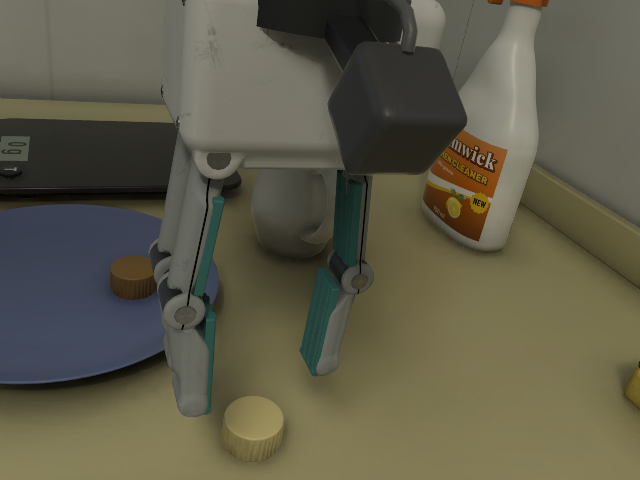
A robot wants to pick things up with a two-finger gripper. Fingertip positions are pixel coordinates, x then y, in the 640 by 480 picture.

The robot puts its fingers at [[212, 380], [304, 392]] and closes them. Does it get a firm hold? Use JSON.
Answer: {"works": false, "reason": "misses"}

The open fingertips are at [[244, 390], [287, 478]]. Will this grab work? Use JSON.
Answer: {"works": true}

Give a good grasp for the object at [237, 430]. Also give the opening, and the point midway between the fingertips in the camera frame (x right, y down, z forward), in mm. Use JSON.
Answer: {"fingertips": [[201, 428], [302, 439]], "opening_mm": 53, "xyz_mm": [-35, 101, 309]}

